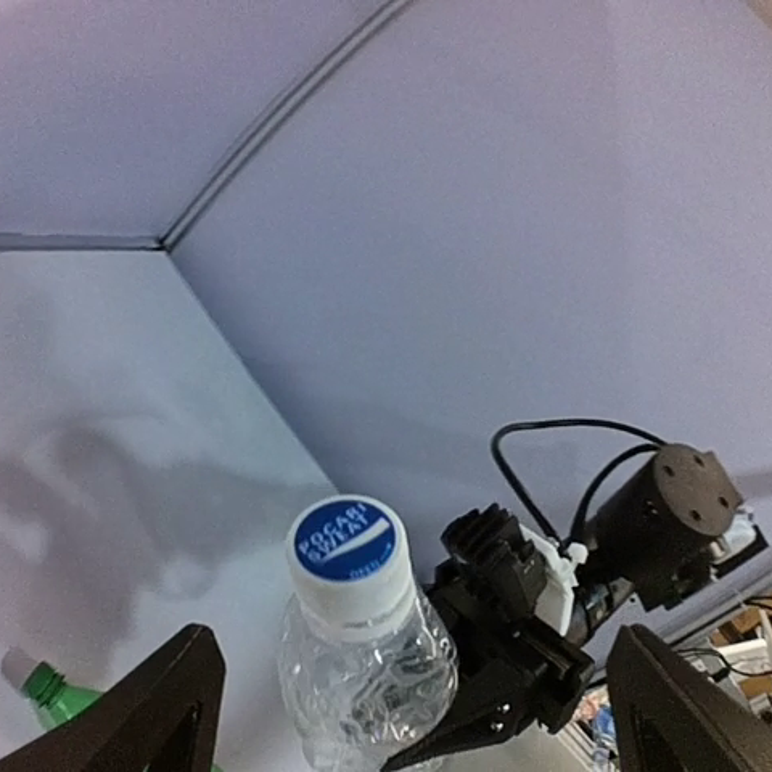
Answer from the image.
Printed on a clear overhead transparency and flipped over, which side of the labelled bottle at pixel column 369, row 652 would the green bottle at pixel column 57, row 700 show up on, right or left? right
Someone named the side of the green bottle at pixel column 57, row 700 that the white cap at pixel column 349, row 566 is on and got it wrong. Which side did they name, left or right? left
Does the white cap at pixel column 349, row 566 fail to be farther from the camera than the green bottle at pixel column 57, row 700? yes
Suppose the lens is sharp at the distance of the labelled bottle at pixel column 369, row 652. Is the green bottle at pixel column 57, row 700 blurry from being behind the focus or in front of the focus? behind the focus
